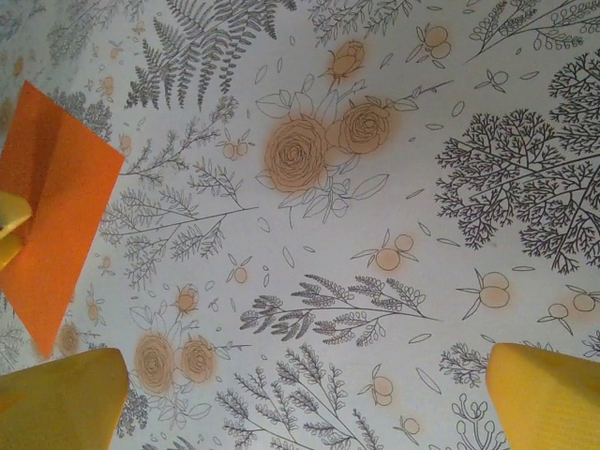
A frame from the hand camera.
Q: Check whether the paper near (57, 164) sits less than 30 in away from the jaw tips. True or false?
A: True
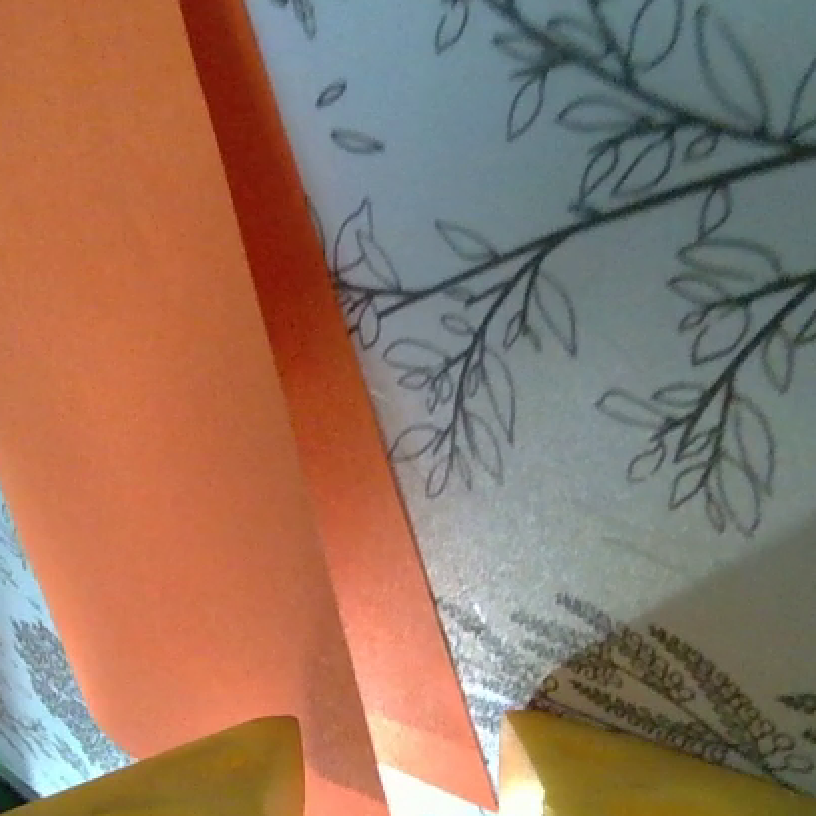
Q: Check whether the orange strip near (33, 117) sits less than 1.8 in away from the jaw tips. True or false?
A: False
